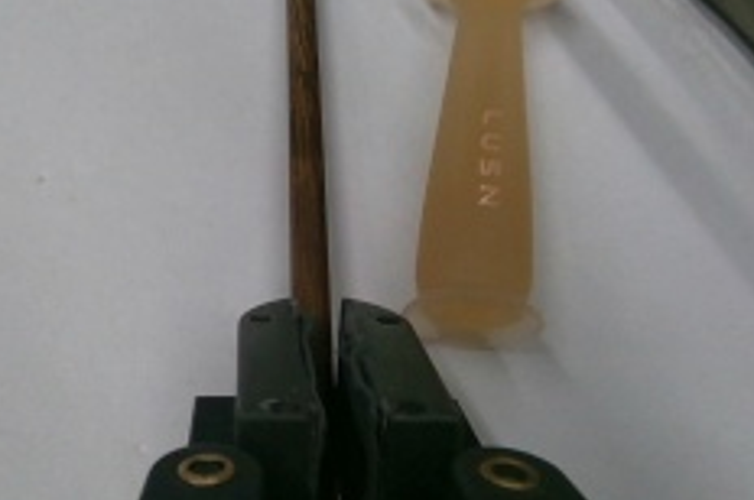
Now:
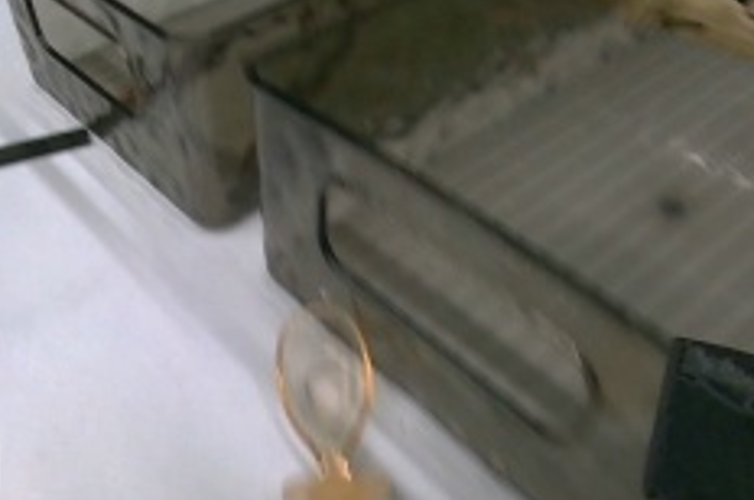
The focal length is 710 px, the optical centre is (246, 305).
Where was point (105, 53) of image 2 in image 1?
out of view
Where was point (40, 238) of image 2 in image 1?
out of view
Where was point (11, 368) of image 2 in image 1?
out of view
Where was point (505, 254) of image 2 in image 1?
out of view
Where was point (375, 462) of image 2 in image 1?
out of view
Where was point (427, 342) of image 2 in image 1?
out of view
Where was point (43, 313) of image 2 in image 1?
out of view
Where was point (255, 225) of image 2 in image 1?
out of view
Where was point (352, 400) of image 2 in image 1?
out of view
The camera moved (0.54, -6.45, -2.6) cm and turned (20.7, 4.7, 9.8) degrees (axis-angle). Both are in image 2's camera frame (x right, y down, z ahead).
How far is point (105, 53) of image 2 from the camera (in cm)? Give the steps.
Same point in image 1: out of view, so can't triangulate
Depth by eye ~ 24.6 cm
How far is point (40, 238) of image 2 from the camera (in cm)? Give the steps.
Same point in image 1: out of view, so can't triangulate
Depth by eye ~ 26.6 cm
